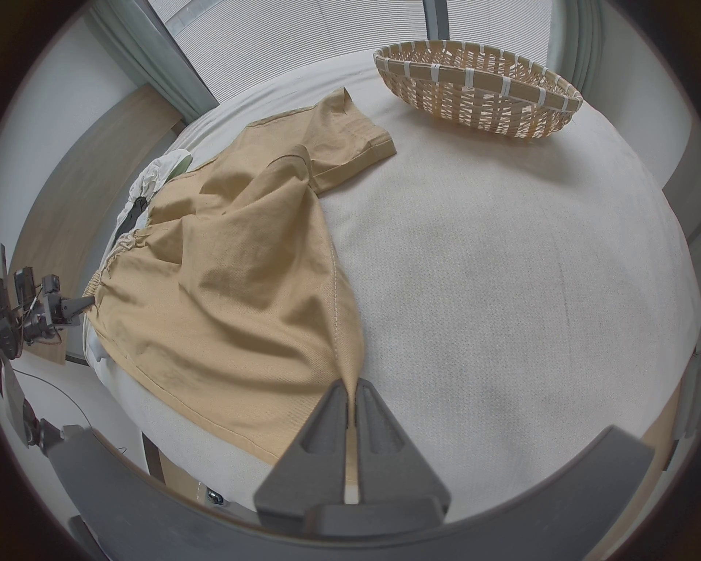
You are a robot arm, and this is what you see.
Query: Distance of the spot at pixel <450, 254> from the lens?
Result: 118 mm
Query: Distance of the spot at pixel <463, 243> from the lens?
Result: 117 mm
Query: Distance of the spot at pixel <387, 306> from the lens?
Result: 119 mm
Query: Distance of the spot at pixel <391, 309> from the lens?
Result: 118 mm
